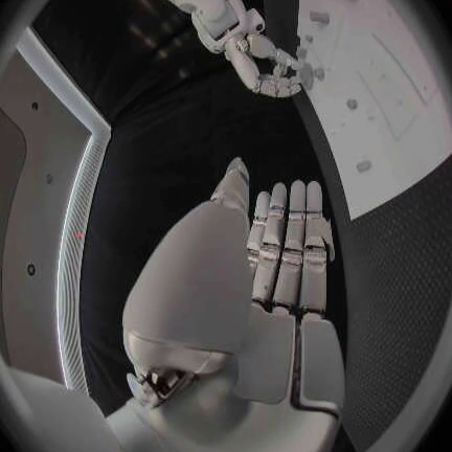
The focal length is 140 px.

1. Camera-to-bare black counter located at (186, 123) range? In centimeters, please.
88.3
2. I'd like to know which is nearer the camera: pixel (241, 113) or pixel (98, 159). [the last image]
pixel (241, 113)
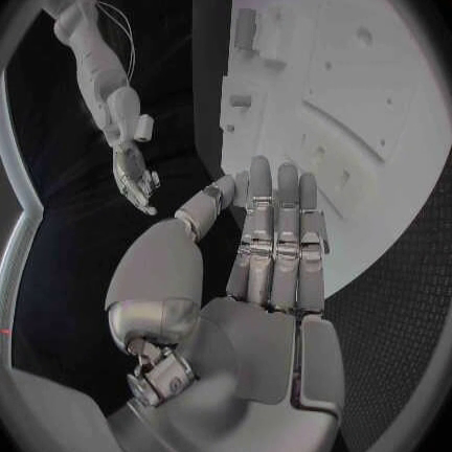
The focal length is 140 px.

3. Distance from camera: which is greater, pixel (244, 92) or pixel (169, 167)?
pixel (169, 167)
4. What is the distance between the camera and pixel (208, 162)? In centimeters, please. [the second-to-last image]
75.5
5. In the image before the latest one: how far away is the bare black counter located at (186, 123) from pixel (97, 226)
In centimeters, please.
100.4
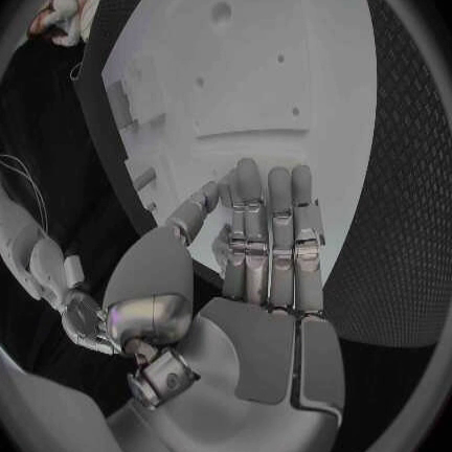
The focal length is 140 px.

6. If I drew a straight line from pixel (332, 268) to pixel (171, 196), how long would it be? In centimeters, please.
22.9
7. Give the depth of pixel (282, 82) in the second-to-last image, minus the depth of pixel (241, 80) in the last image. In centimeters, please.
6.6
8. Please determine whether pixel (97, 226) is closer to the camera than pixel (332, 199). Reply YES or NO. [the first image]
NO
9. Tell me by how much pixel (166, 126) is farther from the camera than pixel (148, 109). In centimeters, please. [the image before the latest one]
18.5
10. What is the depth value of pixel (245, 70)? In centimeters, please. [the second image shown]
19.8
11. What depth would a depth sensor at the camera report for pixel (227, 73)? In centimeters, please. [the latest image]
8.4
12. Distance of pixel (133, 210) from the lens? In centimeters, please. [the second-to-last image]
80.4
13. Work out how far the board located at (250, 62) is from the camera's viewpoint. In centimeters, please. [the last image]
7.2
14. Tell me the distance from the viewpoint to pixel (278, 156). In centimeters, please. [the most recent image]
10.1
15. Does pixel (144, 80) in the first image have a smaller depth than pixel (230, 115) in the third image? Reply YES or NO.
NO
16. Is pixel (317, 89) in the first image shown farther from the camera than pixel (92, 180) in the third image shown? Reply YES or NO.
NO
